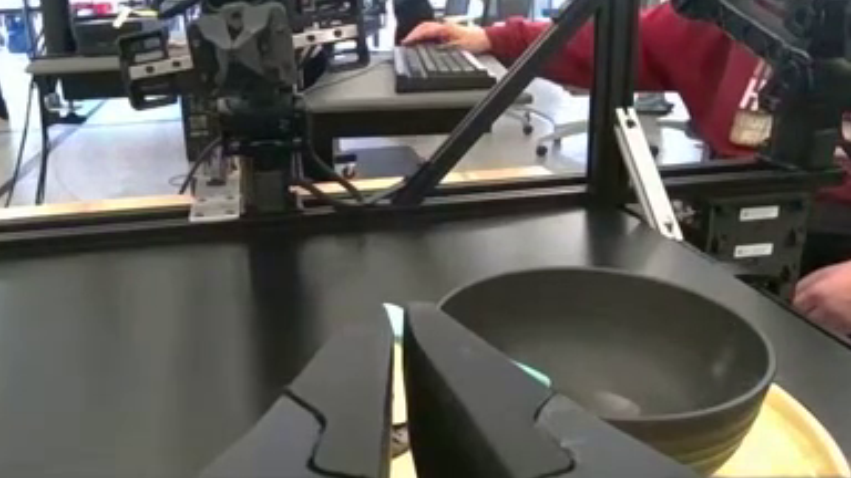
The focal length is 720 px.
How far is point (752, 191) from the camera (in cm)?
78.3
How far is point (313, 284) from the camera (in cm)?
60.2
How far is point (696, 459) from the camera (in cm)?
28.0
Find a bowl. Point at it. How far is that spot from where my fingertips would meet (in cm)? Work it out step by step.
Where the fingertips would meet: pixel (400, 339), depth ≈ 11.0 cm
Bowl: pixel (661, 361), depth ≈ 36.9 cm
Forward = object depth - fingertip depth = 36.9 - 11.0 = 25.9 cm
Right of the fingertips ≈ 15.9 cm
Down from the fingertips ≈ 5.7 cm
Straight-line distance = √(forward² + right² + down²) = √(25.9² + 15.9² + 5.7²) = 30.9 cm
